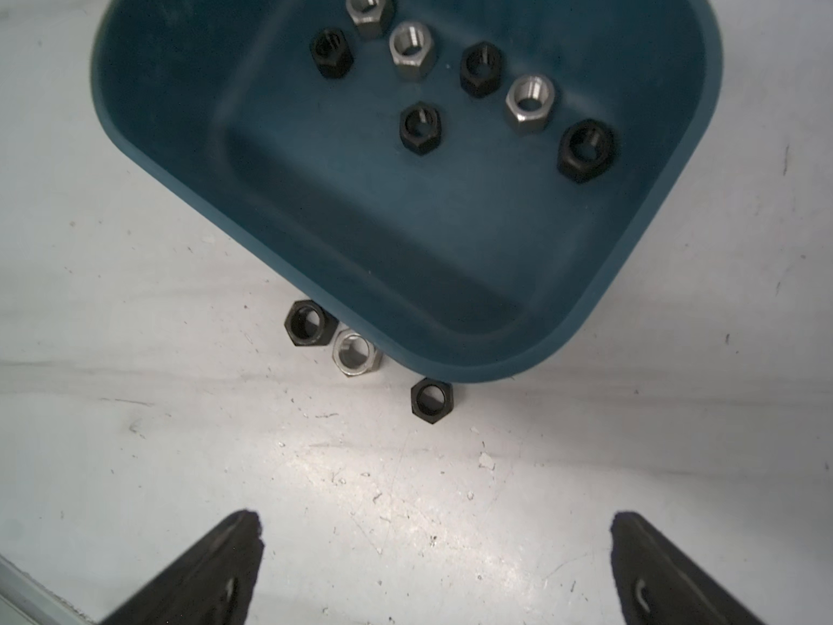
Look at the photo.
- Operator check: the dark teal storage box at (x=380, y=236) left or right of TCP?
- Left.
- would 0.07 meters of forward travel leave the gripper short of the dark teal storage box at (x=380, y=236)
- Yep.
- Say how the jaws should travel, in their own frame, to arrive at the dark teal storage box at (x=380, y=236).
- Left 0.033 meters / up 0.038 meters / forward 0.142 meters.
